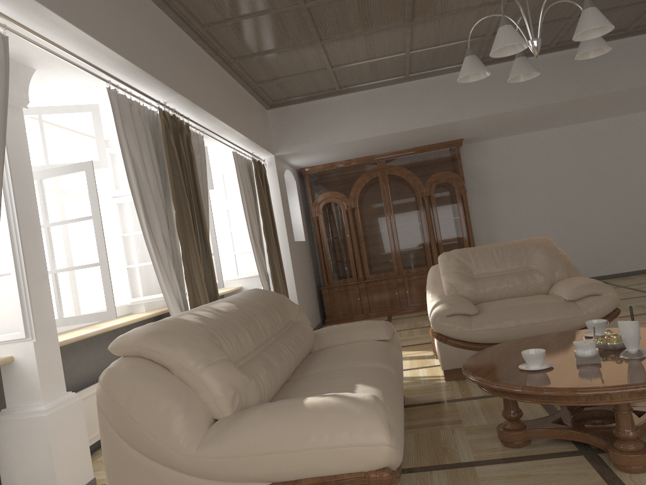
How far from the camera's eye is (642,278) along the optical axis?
299 inches

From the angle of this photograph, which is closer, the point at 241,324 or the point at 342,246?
the point at 241,324

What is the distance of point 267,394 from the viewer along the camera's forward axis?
232cm

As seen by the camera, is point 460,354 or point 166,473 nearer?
point 166,473

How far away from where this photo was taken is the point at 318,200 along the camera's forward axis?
8.13 metres

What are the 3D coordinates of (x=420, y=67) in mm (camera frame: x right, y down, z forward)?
(1083, -1939, 6217)

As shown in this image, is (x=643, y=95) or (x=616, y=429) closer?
(x=616, y=429)

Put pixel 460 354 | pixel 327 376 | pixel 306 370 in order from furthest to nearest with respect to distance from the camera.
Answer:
pixel 460 354 → pixel 306 370 → pixel 327 376

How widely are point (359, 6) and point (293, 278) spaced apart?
3.35m

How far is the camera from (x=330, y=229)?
8130 mm

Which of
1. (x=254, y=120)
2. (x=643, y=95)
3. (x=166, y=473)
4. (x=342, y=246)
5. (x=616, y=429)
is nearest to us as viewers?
(x=166, y=473)

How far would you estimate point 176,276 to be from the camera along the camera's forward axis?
12.1 ft

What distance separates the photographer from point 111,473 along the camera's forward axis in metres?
1.93

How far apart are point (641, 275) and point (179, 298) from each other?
688 cm

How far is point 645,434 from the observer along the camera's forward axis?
257 centimetres

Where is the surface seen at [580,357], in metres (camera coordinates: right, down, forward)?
(1.15, 0.51, 2.50)

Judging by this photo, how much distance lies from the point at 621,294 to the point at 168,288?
213 inches

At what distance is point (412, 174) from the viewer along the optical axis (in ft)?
26.1

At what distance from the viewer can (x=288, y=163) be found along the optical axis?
7553mm

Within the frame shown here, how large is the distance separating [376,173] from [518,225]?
228 centimetres

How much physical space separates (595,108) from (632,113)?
1.34 meters

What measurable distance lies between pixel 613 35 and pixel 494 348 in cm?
472

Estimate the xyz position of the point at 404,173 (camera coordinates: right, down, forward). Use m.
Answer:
(1.16, -0.98, 7.97)
